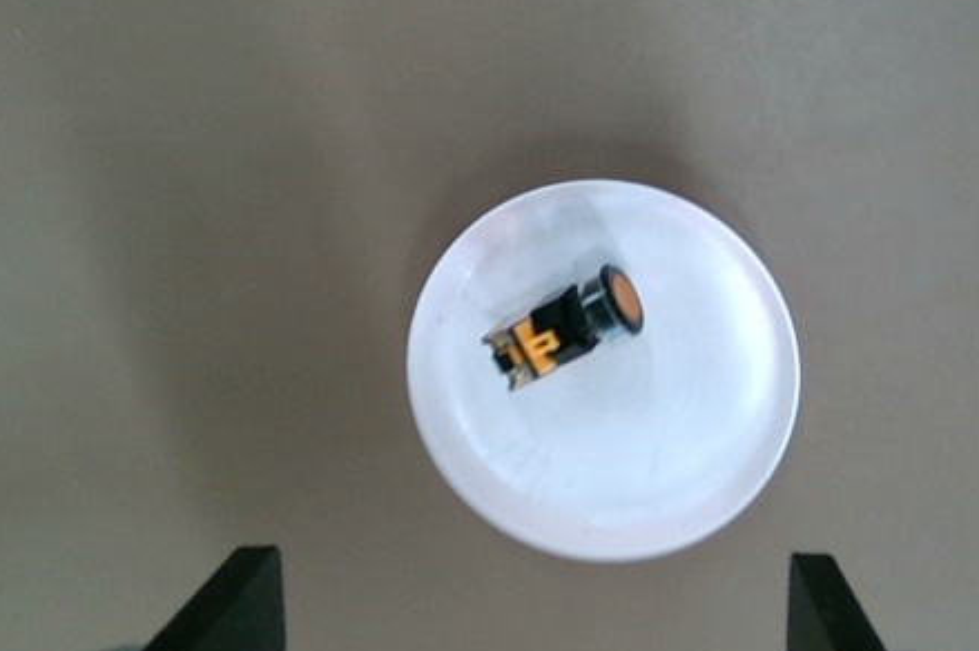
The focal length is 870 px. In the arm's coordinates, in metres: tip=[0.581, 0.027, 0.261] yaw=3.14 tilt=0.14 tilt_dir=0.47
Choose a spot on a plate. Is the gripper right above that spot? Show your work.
Plate: pixel (627, 455)
Spot straight below the gripper: (636, 299)
Gap right in the image ≈ -0.006 m
Gap up in the image ≈ -0.083 m
Image right, in the arm's axes = (cos(yaw), sin(yaw)) = (cos(3.14), sin(3.14)) = (-1.000, 0.002)
Image up, in the arm's axes = (-sin(yaw), cos(yaw)) = (-0.002, -1.000)
Move = gap right × image right + gap up × image up = -0.006 × (-1.000, 0.002) + (-0.083) × (-0.002, -1.000) = (0.006, 0.083) m
Target = tip + move = (0.581, 0.027) + (0.006, 0.083) = (0.587, 0.110) m
Distance to move = √(0.006² + 0.083²) = 0.083 m
Lined up (within 0.02 m)? 0.083 ≥ 0.02, so no
